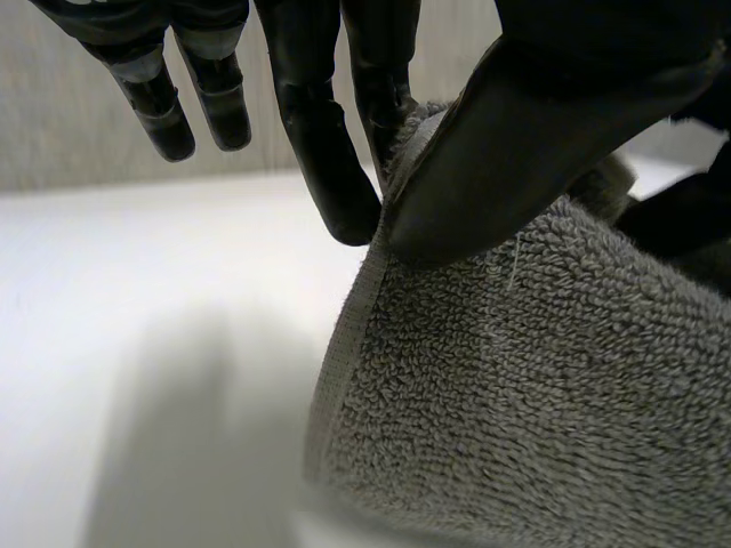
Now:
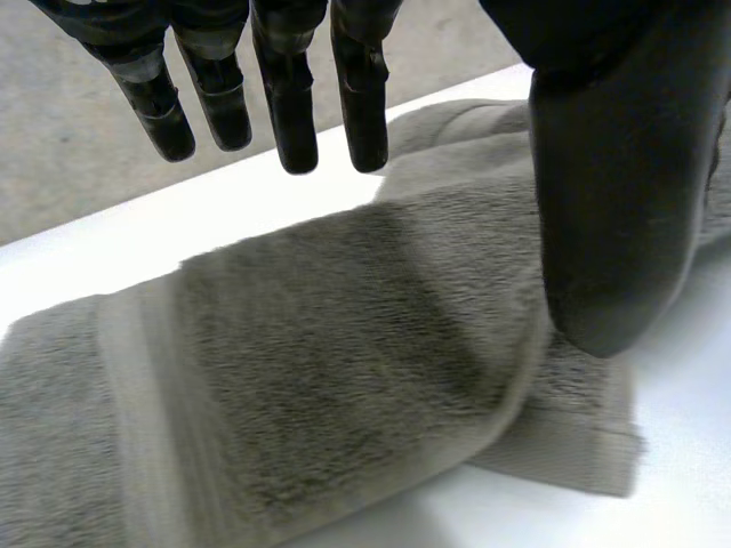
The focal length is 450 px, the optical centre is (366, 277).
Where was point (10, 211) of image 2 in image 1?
[38, 164]
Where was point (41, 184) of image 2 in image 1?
[75, 146]
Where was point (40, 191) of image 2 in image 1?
[72, 153]
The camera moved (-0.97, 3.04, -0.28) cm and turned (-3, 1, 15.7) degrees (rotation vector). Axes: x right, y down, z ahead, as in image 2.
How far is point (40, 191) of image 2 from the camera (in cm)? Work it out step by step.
In image 1: (72, 153)
Lens distortion: small
With the camera's turn undone = (72, 153) rotated by (3, -1, -15.7) degrees = (31, 214)
Parallax in y = 214 − 191 = 23 px
Pixels from centre = 214 − 277 = -63 px
Depth = (focal length × move down − pixels from centre × move ahead) ÷ parallax = (450 × 3.04 − (-63) × (-0.28)) ÷ 23 = (1368 − 17.64) ÷ 23 = 1350.36 ÷ 23 = 58.7 cm
